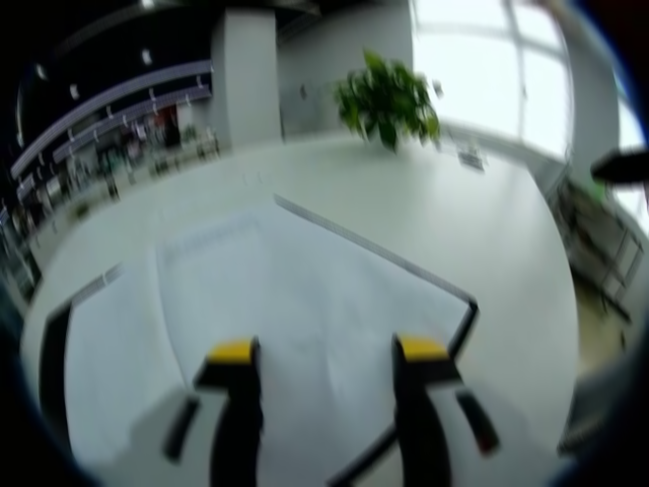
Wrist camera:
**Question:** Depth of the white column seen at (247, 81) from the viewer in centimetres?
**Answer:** Maybe 195.9 cm.

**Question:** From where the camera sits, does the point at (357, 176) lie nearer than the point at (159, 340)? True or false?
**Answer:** false

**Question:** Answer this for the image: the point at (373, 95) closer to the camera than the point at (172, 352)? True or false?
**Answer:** false

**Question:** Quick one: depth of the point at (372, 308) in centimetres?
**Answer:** 13.7 cm, roughly.

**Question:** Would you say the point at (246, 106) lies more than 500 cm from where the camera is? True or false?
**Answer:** false

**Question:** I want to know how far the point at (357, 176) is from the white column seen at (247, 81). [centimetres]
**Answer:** Roughly 263.9 cm in a straight line.

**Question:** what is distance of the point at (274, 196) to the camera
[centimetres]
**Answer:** Roughly 34.4 cm from the viewpoint.

